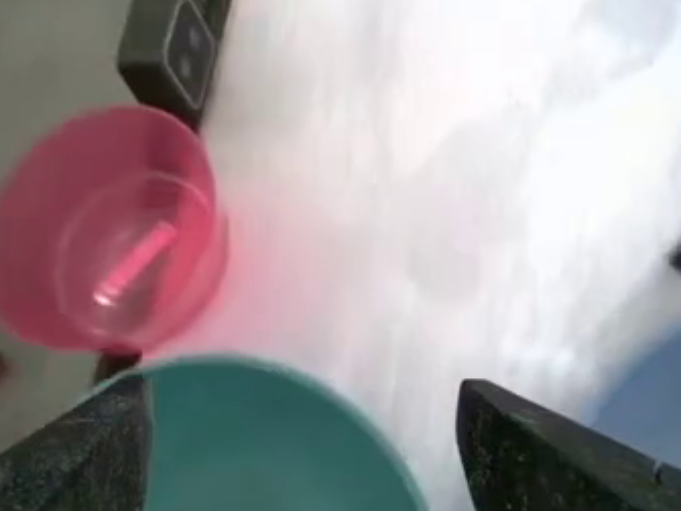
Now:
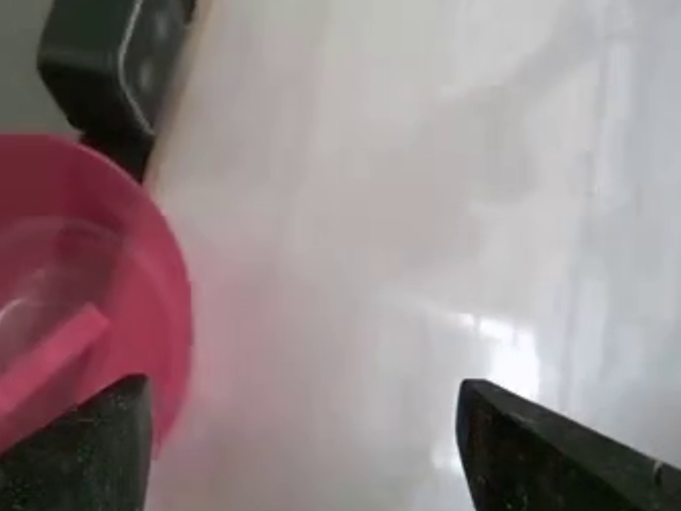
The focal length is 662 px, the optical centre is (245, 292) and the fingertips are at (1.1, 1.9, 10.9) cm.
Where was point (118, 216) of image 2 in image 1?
[181, 162]
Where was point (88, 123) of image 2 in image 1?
[151, 102]
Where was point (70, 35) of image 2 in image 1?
[133, 45]
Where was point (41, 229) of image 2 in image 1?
[128, 183]
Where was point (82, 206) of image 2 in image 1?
[155, 159]
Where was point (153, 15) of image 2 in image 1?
[187, 29]
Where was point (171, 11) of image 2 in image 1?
[202, 28]
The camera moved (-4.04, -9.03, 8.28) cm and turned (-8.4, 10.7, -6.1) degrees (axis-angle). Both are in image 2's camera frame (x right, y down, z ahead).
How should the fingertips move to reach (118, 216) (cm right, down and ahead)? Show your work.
Match in image 1: (181, 162)
Lens distortion: small
With the camera's turn undone = (181, 162) rotated by (8.4, -10.7, 6.1) degrees = (68, 37)
Disparity in y = 37 - 216 = -179 px
Pixels from centre = 37 - 292 = -255 px
Depth = (focal length * move down - pixels from centre * move ahead) / disparity = (662 * (-9.03) - (-255) * 8.28) / (-179) = (-5977.86 - (-2111.4)) / (-179) = -3866.46 / (-179) = 21.6 cm
Right of the camera = (x - centre x) * depth / focal length = (118 - 245) * 21.6 / 662 = -4.1 cm
Down from the camera = (y - centre y) * depth / focal length = (216 - 292) * 21.6 / 662 = -2.5 cm
From the fingertips = (right, down, depth) - fingertips = (-4.1, -2.5, 21.6) - (1.1, 1.9, 10.9) = (-5.2, -4.4, 10.7) cm
Would closing now pinch that exact spot? no
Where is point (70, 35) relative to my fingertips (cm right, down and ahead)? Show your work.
Match in image 1: (133, 45)
Lens distortion: small
With the camera's turn undone = (133, 45) rotated by (8.4, -10.7, 6.1) degrees = (23, -108)
Disparity in y = -108 - 35 = -143 px
Pixels from centre = -108 - 292 = -400 px
Depth = (focal length * move down - pixels from centre * move ahead) / disparity = (662 * (-9.03) - (-400) * 8.28) / (-143) = (-5977.86 - (-3312)) / (-143) = -2665.86 / (-143) = 18.6 cm
Right of the camera = (x - centre x) * depth / focal length = (70 - 245) * 18.6 / 662 = -4.9 cm
Down from the camera = (y - centre y) * depth / focal length = (35 - 292) * 18.6 / 662 = -7.2 cm
From the fingertips = (right, down, depth) - fingertips = (-4.9, -7.2, 18.6) - (1.1, 1.9, 10.9) = (-6.0, -9.1, 7.7) cm
Would closing now pinch that exact spot? no
